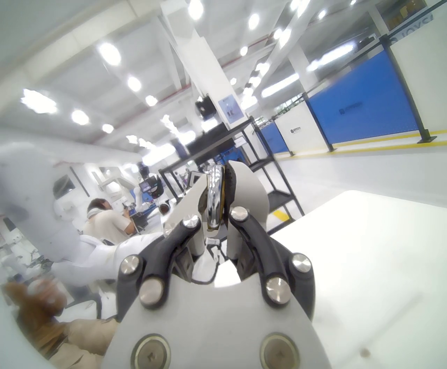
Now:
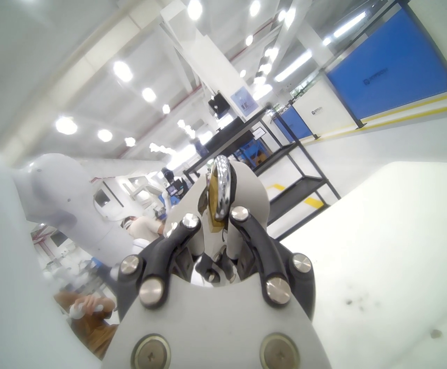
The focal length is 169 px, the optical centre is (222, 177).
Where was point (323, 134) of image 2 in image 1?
[298, 152]
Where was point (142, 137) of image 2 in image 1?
[121, 126]
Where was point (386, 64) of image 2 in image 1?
[361, 98]
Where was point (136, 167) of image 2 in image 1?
[110, 156]
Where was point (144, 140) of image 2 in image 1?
[123, 129]
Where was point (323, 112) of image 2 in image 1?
[301, 132]
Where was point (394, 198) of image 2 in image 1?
[345, 223]
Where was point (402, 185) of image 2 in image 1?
[353, 212]
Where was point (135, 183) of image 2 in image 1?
[106, 174]
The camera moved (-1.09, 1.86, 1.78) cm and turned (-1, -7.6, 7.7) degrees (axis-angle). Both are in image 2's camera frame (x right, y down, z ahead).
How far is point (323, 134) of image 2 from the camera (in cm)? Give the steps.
Match in image 1: (298, 152)
Lens distortion: small
Corrected for the turn = (298, 152) rotated by (1, 7.6, -7.7) degrees = (322, 135)
Disparity in x = 322 - 323 = -1 px, too small to triangulate
Depth by eye ≈ 351.8 cm
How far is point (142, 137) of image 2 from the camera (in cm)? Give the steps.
Match in image 1: (121, 126)
Lens distortion: small
Corrected for the turn = (121, 126) rotated by (1, 7.6, -7.7) degrees = (143, 138)
Disparity in x = 143 - 142 = 1 px, too small to triangulate
Depth by eye ≈ 550.6 cm
